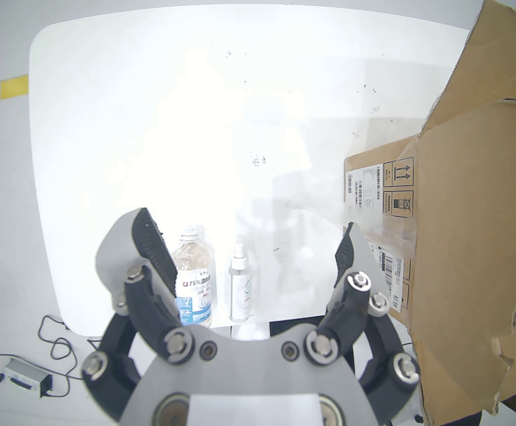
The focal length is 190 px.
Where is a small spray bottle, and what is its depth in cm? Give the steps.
Position in the image: (239, 288)
Endpoints: (239, 236), (241, 322)
Size in pixels = sqrt((241 - 239)**2 + (322 - 236)**2) = 86 px
Actual size ~ 15.4 cm
Distance = focal length * actual size / size in pixels = 190 * 15.4 / 86 = 34.0 cm
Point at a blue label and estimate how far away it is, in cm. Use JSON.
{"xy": [192, 278], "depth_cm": 30.1}
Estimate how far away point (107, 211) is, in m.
0.336
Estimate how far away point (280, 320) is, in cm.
38.6
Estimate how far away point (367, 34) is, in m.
0.334
